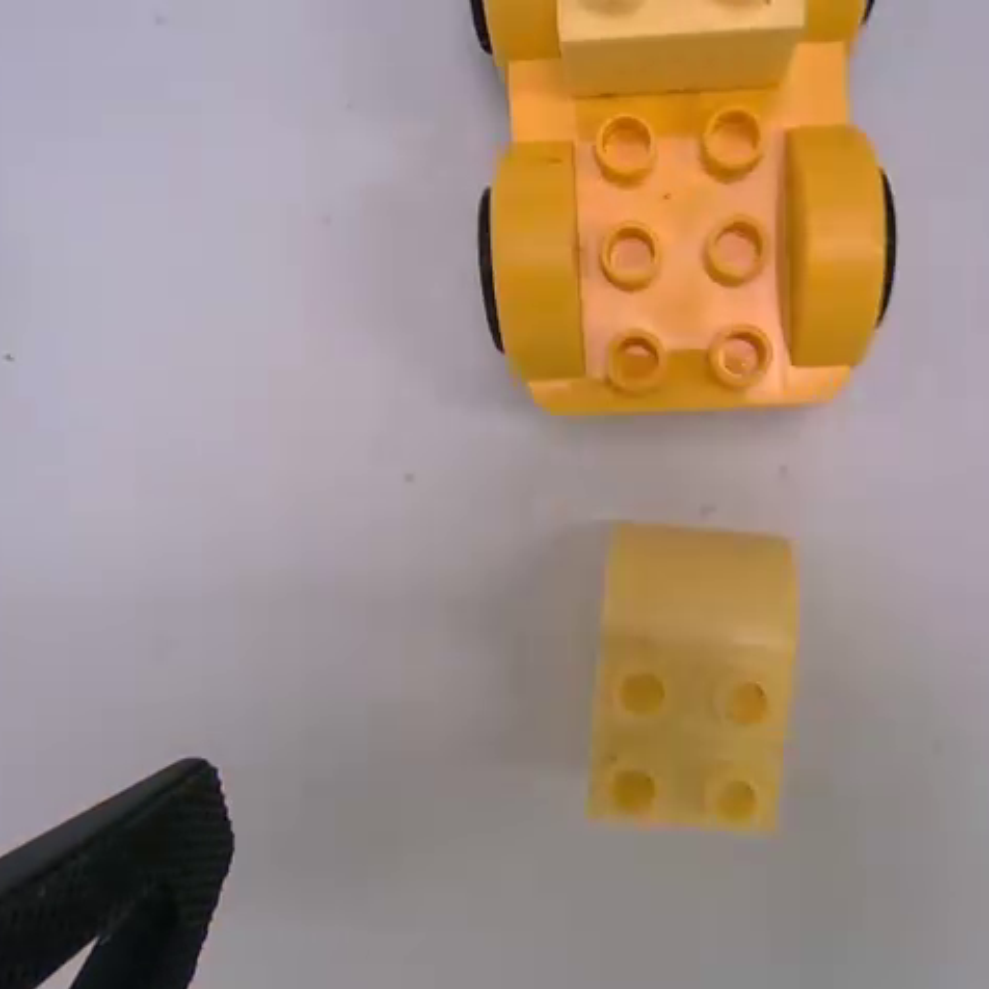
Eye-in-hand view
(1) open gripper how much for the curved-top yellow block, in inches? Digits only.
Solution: 1.3
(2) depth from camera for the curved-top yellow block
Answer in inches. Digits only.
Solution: 5.2
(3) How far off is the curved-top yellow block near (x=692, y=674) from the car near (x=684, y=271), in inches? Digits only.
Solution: 2.5
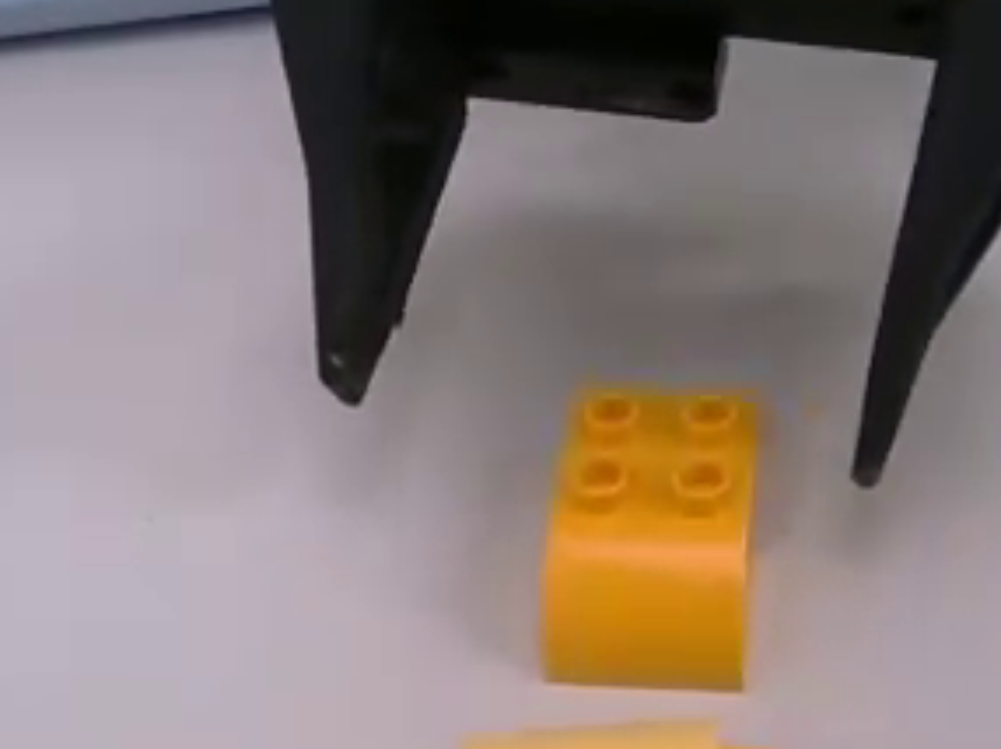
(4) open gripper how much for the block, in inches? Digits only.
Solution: 1.3
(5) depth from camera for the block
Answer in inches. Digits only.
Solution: 8.3
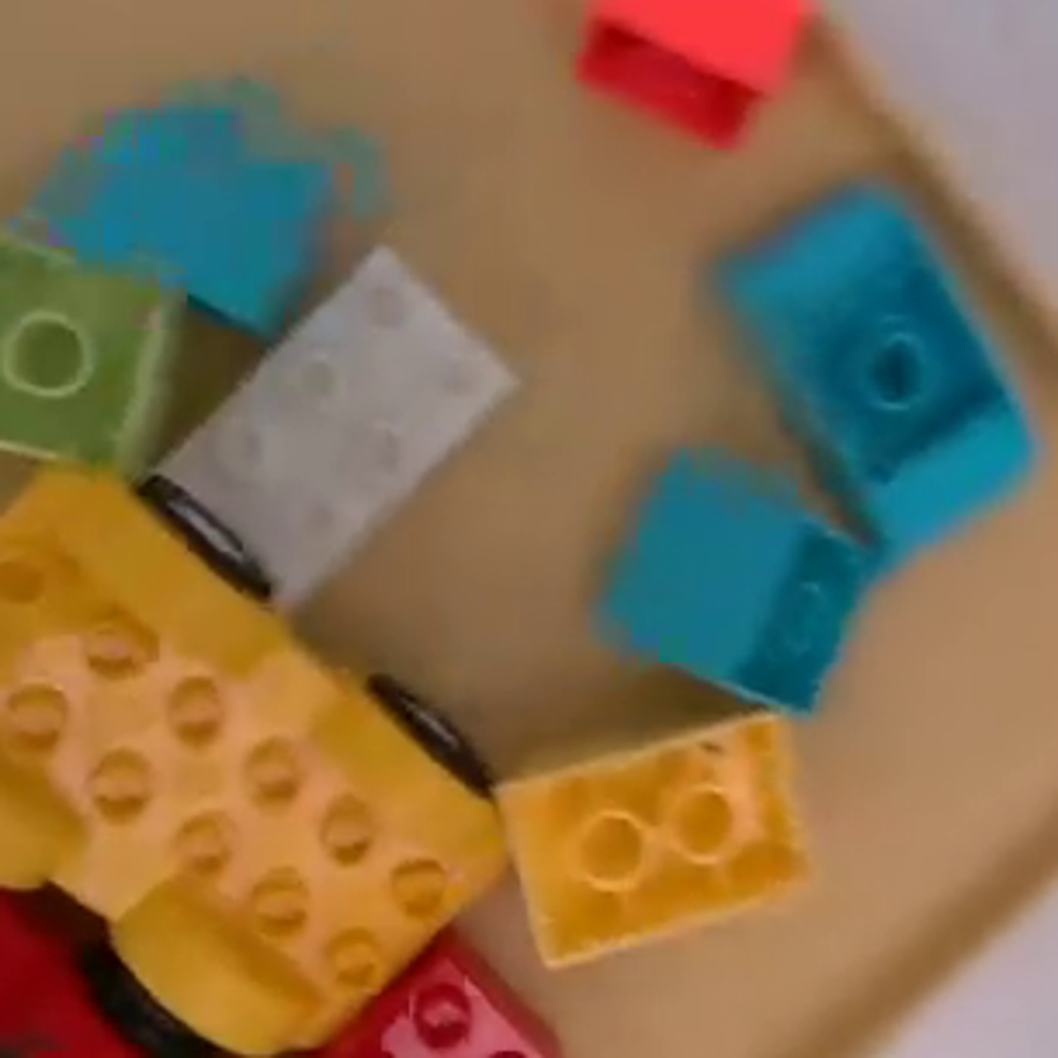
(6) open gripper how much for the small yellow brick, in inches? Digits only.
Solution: 1.2
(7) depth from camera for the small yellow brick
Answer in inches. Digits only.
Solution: 9.1
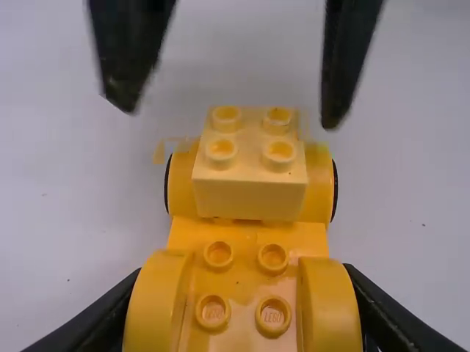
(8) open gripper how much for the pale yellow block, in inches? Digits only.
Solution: 1.3
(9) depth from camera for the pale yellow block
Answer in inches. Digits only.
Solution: 3.3
